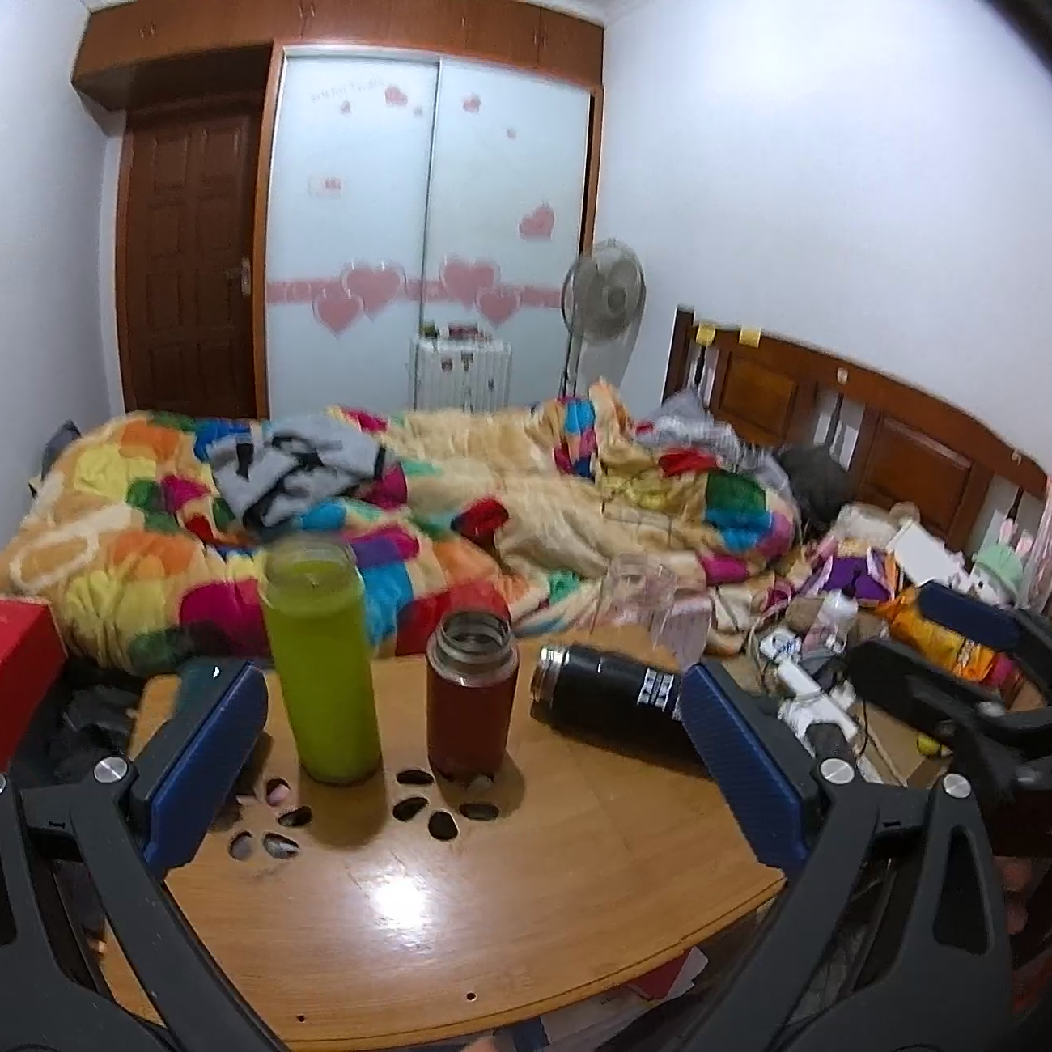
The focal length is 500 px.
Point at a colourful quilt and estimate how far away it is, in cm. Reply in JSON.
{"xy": [394, 518], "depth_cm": 77.5}
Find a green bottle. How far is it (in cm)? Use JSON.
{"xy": [322, 663], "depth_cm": 27.2}
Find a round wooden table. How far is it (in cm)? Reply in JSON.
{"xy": [475, 906], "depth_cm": 24.3}
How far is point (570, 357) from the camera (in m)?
2.171
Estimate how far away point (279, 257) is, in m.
1.820
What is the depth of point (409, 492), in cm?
89.3
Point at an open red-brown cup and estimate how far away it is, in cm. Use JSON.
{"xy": [470, 695], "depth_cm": 29.7}
